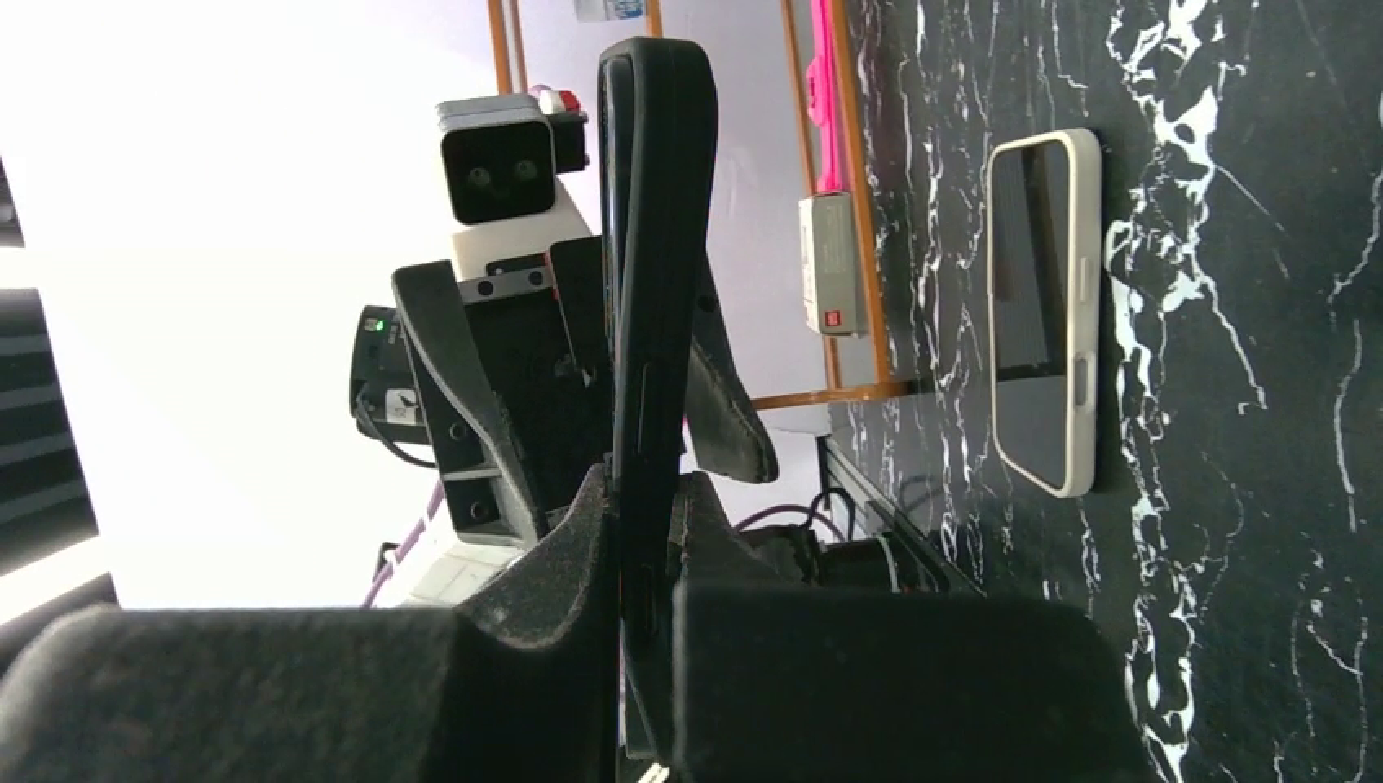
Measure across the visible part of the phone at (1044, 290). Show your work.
Real size ≈ 15.1 cm
Endpoints: (1044, 134), (1044, 488)
Size in pixels = 488 - 134 = 354 px
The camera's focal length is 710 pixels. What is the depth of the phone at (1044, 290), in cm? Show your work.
Distance = focal length × real size / size in pixels = 710 × 15.1 / 354 = 30.3 cm
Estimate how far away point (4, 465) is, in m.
1.923
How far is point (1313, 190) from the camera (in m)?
0.179
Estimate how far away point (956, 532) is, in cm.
47.0
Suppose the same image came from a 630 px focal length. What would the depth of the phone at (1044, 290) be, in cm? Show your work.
Distance = focal length × real size / size in pixels = 630 × 15.1 / 354 = 26.9 cm
